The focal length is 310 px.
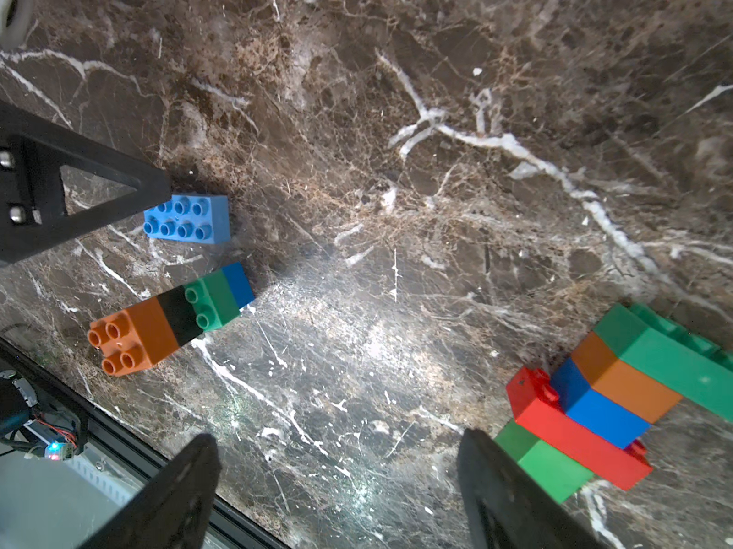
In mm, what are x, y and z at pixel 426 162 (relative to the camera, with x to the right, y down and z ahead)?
(35, -62, 188)

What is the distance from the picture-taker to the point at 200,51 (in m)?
0.201

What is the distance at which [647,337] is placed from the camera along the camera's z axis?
0.157m

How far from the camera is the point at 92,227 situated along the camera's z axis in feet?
0.469

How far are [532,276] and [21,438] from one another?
60.9 centimetres

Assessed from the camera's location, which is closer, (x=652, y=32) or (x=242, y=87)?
(x=652, y=32)

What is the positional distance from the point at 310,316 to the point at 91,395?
0.318 m

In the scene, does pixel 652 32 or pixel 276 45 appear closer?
pixel 652 32

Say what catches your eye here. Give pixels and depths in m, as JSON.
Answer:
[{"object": "part-built letter", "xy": [606, 395], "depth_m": 0.168}, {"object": "loose blue brick", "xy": [187, 220], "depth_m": 0.210}]

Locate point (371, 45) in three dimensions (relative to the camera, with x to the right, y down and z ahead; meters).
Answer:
(0.002, -0.123, 0.178)

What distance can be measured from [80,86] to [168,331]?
0.220 metres

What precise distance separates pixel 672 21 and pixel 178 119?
0.936 feet

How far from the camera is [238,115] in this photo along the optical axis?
0.206 m

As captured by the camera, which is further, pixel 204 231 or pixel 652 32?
pixel 204 231

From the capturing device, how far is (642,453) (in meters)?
0.174

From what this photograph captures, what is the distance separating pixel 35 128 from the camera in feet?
0.399

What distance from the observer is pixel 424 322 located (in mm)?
214

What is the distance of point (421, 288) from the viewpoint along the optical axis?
0.209 meters
